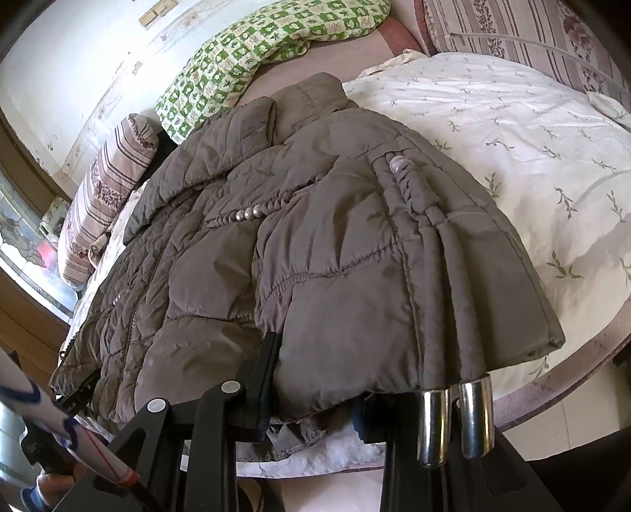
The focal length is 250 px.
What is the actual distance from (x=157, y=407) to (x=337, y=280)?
0.077m

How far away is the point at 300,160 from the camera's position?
20.9 centimetres

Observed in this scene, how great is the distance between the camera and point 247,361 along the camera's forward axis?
85mm

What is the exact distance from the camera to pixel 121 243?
0.618m

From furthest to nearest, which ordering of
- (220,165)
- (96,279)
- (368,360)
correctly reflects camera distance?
(96,279), (220,165), (368,360)

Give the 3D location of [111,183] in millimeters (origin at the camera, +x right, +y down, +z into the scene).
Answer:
(-719, -278, 645)

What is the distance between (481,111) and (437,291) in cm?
26.2

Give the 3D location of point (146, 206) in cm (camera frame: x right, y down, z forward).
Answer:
(-30.7, -9.8, 37.6)

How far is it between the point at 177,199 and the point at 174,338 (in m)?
0.305

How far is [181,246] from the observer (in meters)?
0.222

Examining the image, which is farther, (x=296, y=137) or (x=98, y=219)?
(x=98, y=219)

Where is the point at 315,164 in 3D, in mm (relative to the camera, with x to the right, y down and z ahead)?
(1, -71, 185)

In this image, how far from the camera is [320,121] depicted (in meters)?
0.252

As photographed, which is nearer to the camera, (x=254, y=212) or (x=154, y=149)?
(x=254, y=212)

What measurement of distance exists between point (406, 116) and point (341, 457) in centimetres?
32.9

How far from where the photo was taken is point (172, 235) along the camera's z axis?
25.3cm

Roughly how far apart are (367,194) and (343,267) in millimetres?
39

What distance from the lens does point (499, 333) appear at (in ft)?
0.171

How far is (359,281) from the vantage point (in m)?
0.084

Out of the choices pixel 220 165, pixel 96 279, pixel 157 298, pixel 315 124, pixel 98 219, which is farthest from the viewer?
pixel 98 219

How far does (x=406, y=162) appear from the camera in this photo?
11.1 cm

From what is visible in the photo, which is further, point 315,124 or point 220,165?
point 220,165

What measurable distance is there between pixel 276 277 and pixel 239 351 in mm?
41
